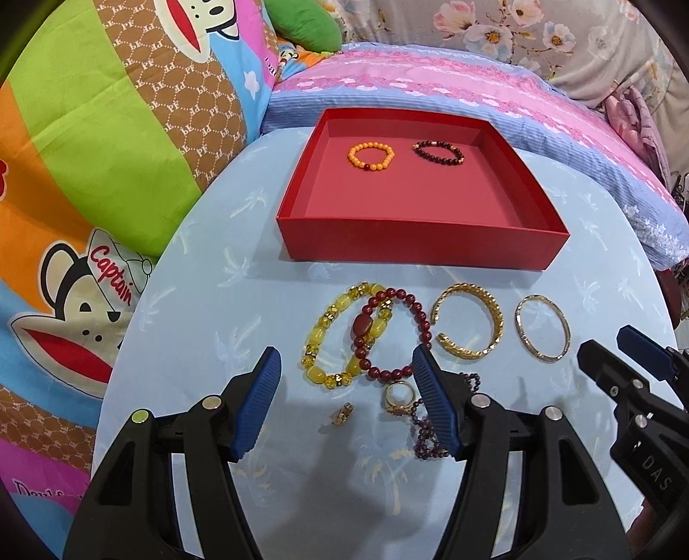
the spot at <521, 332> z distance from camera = 16.7 centimetres
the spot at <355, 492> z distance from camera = 12.2 centimetres
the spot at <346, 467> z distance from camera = 13.2 centimetres
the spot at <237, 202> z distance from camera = 27.4 centimetres
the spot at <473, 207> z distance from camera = 24.8 centimetres
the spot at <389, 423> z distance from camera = 14.7 centimetres
